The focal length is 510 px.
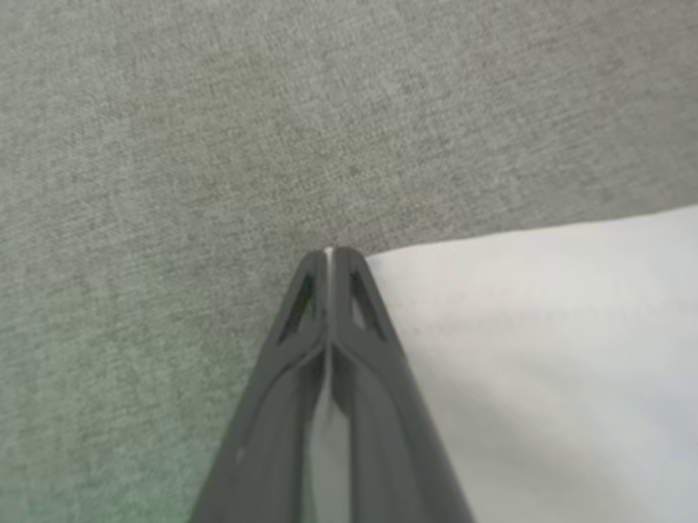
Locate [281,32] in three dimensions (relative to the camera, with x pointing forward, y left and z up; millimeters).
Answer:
(127, 17, 59)

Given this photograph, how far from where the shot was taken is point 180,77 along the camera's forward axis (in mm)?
126

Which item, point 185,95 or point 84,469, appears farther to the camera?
point 185,95

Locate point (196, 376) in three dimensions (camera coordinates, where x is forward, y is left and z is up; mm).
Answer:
(105, 32, -24)

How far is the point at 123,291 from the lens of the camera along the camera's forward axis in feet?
0.362

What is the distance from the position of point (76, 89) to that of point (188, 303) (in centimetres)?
6.6

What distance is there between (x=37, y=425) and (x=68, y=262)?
0.036 m

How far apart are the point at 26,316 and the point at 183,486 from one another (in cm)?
5.2

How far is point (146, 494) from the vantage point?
98 mm

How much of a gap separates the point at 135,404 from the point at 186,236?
0.038 metres

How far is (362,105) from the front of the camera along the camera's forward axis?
12.1 cm

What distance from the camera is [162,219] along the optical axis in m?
0.115

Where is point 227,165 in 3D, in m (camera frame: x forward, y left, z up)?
(0.119, 0.029, 0.023)

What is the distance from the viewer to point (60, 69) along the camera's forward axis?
127 mm

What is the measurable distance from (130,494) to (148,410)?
1.6 centimetres

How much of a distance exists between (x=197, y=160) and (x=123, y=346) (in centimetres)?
4.6

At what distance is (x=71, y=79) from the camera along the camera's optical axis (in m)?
0.126

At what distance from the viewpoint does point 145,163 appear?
0.119m

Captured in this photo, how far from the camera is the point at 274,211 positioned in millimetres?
115
